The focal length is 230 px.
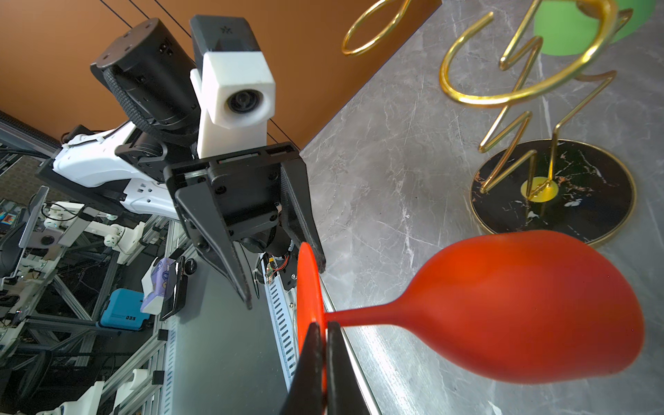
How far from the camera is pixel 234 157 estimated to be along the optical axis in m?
0.178

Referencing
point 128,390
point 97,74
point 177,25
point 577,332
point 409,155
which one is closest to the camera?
point 577,332

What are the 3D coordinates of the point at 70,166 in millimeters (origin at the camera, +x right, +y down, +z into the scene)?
(-336, -43, 308)

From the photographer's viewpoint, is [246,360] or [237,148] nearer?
[237,148]

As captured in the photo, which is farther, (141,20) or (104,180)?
(141,20)

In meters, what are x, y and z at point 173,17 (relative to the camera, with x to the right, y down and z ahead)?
(-0.323, -0.367, 0.497)

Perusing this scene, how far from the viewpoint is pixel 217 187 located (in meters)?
0.167

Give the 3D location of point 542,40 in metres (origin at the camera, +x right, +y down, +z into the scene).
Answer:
(0.146, -0.100, 0.155)

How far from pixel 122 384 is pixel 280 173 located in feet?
2.943

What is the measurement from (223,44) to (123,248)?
137.7cm

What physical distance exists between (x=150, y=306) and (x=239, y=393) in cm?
46.8

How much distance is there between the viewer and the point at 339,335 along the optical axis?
8.3 cm

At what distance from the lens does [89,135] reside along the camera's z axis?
350 millimetres

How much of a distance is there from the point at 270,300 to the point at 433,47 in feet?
2.245

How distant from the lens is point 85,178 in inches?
12.75

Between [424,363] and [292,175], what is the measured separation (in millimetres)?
296

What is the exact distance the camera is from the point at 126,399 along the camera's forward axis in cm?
61.3

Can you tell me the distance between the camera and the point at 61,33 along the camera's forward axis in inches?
17.72

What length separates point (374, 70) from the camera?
2.381ft

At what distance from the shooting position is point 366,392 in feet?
1.075

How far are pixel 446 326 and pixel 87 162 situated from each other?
1.347 feet

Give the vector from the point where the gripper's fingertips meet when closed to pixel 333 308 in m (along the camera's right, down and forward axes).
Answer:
(0.017, 0.130, 0.321)

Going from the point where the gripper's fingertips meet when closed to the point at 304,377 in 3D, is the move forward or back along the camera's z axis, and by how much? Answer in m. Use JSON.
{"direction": "back", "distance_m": 0.029}

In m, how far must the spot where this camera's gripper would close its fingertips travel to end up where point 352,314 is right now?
0.031

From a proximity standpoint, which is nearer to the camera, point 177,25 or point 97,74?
point 97,74

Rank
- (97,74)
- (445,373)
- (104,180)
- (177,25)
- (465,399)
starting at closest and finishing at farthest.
(97,74) < (465,399) < (445,373) < (104,180) < (177,25)

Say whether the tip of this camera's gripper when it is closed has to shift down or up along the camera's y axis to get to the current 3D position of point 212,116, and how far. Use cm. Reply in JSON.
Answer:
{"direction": "up", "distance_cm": 9.4}
